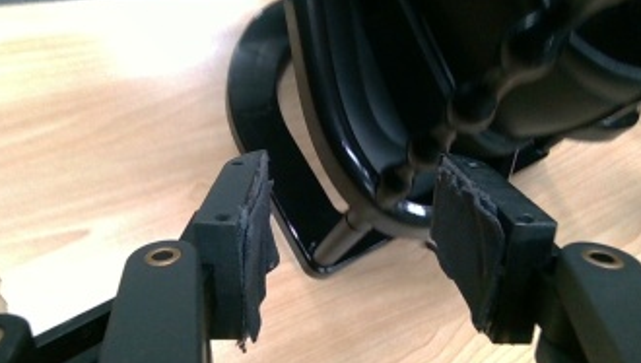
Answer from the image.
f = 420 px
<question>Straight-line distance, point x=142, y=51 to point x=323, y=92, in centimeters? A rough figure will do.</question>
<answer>~20 cm</answer>
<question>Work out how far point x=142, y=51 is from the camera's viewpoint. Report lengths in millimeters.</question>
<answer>About 321 mm from the camera.</answer>
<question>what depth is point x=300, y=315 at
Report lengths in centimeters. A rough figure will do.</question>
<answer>27 cm from the camera.</answer>
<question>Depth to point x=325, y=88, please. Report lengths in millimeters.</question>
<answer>Around 184 mm.</answer>
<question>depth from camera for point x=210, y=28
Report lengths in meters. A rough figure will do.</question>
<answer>Roughly 0.35 m.</answer>
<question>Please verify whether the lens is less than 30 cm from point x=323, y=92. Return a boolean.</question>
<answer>true</answer>
